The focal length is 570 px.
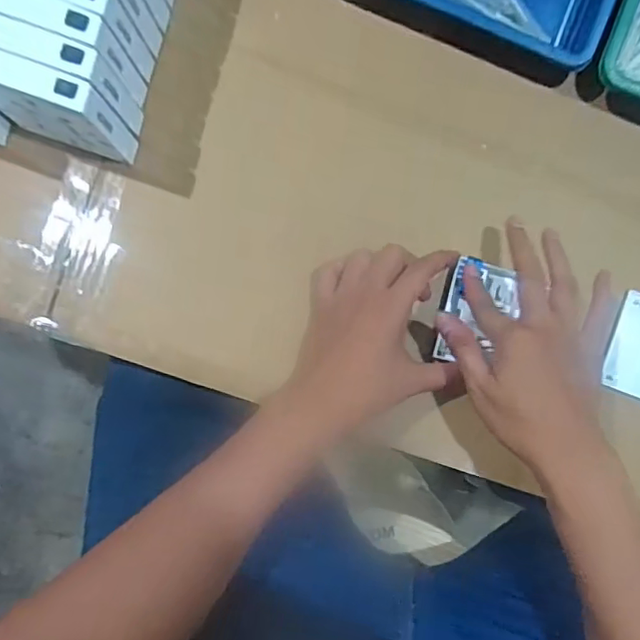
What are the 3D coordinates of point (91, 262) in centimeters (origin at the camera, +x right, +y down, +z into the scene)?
(-17.5, -4.0, 50.2)

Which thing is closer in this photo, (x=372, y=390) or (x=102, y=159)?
(x=372, y=390)

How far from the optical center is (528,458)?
0.361 m

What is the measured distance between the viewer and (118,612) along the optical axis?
334mm

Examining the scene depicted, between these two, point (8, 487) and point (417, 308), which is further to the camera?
point (8, 487)

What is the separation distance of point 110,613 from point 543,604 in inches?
12.20

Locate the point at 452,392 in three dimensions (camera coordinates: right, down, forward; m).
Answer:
(0.114, 0.063, 0.467)

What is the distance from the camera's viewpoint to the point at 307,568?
41.0 centimetres

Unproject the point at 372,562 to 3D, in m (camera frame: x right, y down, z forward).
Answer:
(0.042, 0.192, 0.423)

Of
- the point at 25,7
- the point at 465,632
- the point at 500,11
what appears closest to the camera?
the point at 465,632

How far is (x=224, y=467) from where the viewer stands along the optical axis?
39.0cm

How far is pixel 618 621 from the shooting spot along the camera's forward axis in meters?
0.318

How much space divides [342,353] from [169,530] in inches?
6.43

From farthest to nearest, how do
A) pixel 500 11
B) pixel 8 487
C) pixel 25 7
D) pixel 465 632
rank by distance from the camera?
1. pixel 8 487
2. pixel 500 11
3. pixel 25 7
4. pixel 465 632

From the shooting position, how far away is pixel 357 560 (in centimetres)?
42.2

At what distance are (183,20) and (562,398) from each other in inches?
16.52

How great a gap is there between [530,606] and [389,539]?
157mm

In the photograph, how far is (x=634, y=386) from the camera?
443 millimetres

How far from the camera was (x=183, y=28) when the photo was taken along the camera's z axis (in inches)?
20.19

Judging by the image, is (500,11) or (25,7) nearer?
(25,7)

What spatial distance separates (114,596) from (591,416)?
12.91 inches

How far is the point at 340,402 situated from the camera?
40.6 centimetres

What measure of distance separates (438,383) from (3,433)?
112.2cm
